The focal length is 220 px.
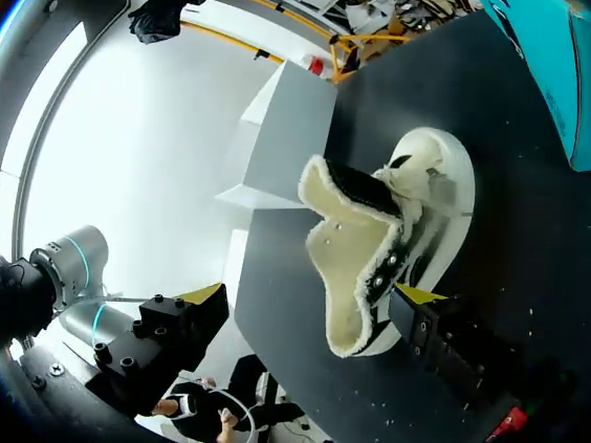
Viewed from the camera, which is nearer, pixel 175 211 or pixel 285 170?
pixel 285 170

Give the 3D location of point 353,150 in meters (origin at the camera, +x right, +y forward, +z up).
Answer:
(0.096, 0.348, 0.119)

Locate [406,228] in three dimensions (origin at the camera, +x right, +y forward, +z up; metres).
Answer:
(0.081, 0.148, -0.006)

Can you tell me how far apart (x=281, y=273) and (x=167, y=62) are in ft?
5.64

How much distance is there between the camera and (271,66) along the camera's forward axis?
5.023 feet

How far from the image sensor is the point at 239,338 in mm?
1458

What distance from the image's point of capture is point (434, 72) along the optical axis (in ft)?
0.71

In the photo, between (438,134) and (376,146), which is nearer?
(438,134)

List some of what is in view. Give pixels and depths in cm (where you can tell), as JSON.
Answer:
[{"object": "white box", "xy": [289, 139], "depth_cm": 39.1}, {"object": "shoebox wall", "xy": [560, 67]}, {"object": "shoe", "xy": [382, 233]}]

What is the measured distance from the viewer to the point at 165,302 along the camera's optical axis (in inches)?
3.08

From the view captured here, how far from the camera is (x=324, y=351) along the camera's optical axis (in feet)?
0.96

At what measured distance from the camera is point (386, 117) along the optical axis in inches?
11.52

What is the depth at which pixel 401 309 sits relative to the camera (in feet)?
0.30

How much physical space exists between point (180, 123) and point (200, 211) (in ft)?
2.02

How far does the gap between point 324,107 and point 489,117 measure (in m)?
0.34

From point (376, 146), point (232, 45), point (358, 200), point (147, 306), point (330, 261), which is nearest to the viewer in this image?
point (147, 306)

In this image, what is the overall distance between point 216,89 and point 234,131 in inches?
14.33

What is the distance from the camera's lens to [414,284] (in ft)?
0.55
